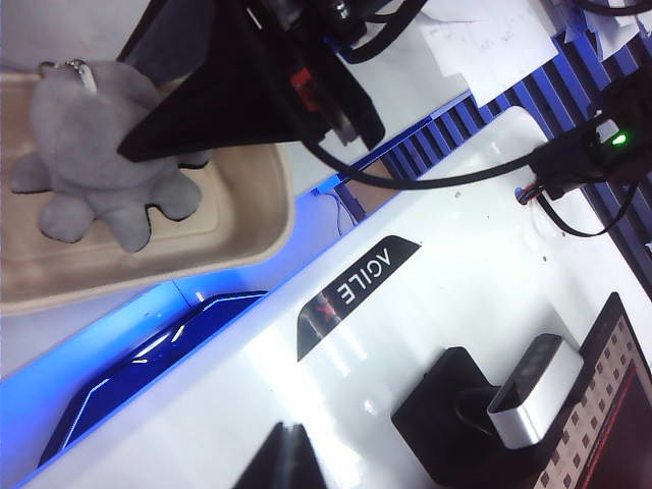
Tell me which of pixel (25,107) and pixel (471,392) sits nearer to the lens. pixel (25,107)
Tell me which of pixel (153,226) and pixel (349,378) sits nearer to the lens. pixel (153,226)
Could you work out the distance between pixel (580,422) and pixel (217,193), in inches? Digits only. 12.5
